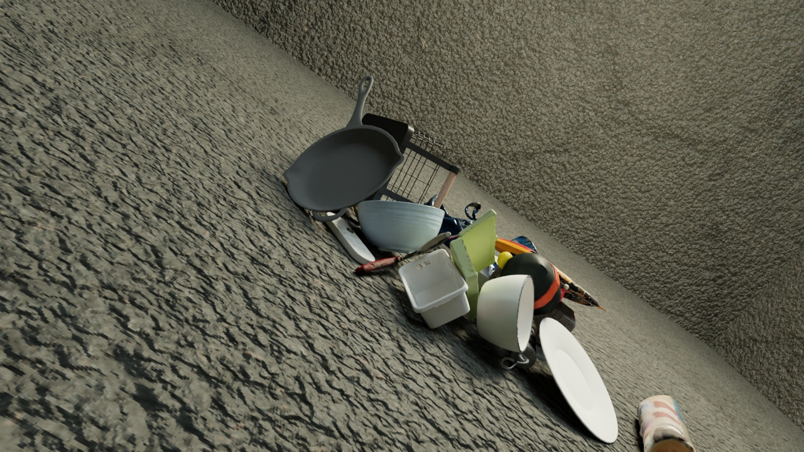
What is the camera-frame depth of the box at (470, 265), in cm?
89.8
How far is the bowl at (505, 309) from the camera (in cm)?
86.1
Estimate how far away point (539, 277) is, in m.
0.903
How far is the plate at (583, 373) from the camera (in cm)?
91.3
